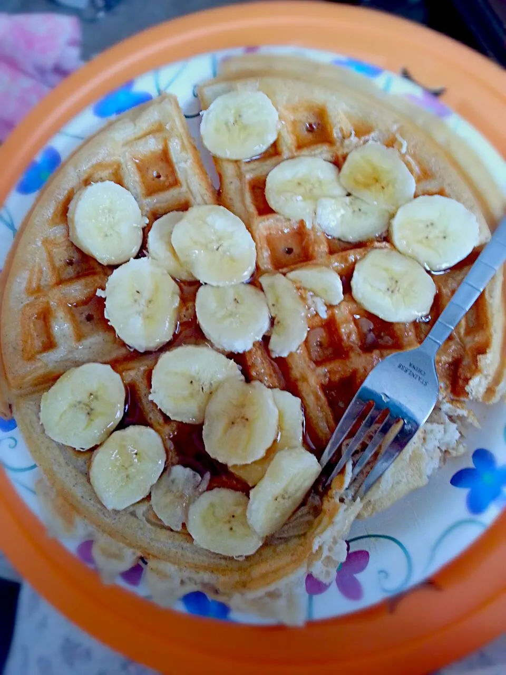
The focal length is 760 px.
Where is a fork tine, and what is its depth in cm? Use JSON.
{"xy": [354, 442], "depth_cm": 28.0}
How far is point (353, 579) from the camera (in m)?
0.293
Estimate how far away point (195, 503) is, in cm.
28.6
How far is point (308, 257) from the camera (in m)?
0.307
